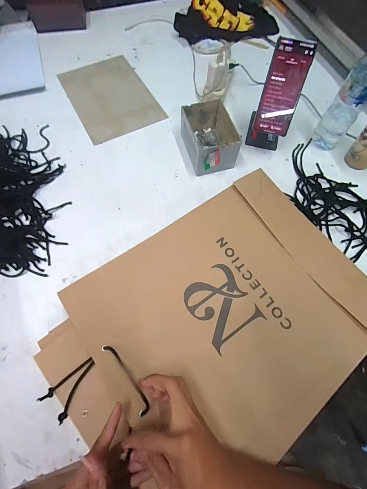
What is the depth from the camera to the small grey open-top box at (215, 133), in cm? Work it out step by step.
Opposite edges: (202, 102), (219, 171)
Actual size across the line of sight ≈ 16.7 cm
Apparent size = √((219 - 202)² + (171 - 102)²) = 71 px
Focal length ≈ 240 px
Depth = focal length × actual size / apparent size = 240 × 16.7 / 71 = 56.5 cm
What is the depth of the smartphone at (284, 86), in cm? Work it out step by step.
Opposite edges: (298, 39), (271, 133)
Actual size across the line of sight ≈ 20.3 cm
Apparent size = √((298 - 271)² + (133 - 39)²) = 98 px
Depth = focal length × actual size / apparent size = 240 × 20.3 / 98 = 49.7 cm
